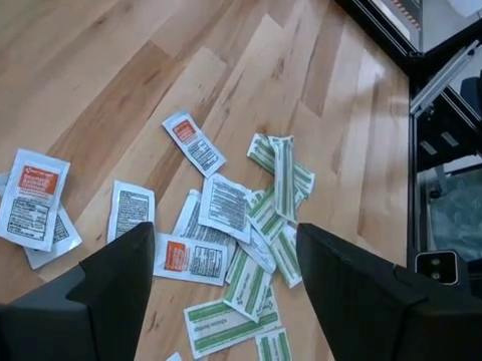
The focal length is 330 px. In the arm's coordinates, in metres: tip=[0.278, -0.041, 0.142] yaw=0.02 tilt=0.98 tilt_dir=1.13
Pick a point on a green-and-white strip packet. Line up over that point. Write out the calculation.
Green-and-white strip packet: at (219, 327)
Where the gripper would land: (101, 296)
Error right in the picture ≈ 0.091 m
Error up in the picture ≈ -0.015 m
Picture right, in the arm's axes = (cos(yaw), sin(yaw)) = (cos(0.02), sin(0.02)) = (1.000, 0.020)
Picture up, in the arm's axes = (-sin(yaw), cos(yaw)) = (-0.020, 1.000)
Move = error right × picture right + error up × picture up = 0.091 × (1.000, 0.020) + (-0.015) × (-0.020, 1.000) = (0.091, -0.013) m
New position = tip + move = (0.278, -0.041) + (0.091, -0.013) = (0.369, -0.054) m
Length of the move = √(0.091² + (-0.013)²) = 0.092 m
Lined up already (within 0.02 m)? 0.092 ≥ 0.02, so no
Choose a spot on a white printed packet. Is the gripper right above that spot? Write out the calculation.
White printed packet: at (27, 216)
Where the gripper would land: (101, 296)
Error right in the picture ≈ -0.055 m
Error up in the picture ≈ 0.043 m
Picture right, in the arm's axes = (cos(yaw), sin(yaw)) = (cos(0.02), sin(0.02)) = (1.000, 0.020)
Picture up, in the arm's axes = (-sin(yaw), cos(yaw)) = (-0.020, 1.000)
Move = error right × picture right + error up × picture up = -0.055 × (1.000, 0.020) + 0.043 × (-0.020, 1.000) = (-0.056, 0.042) m
New position = tip + move = (0.278, -0.041) + (-0.056, 0.042) = (0.222, 0.001) m
Length of the move = √((-0.056)² + 0.042²) = 0.070 m
Lined up (within 0.02 m)? 0.070 ≥ 0.02, so no
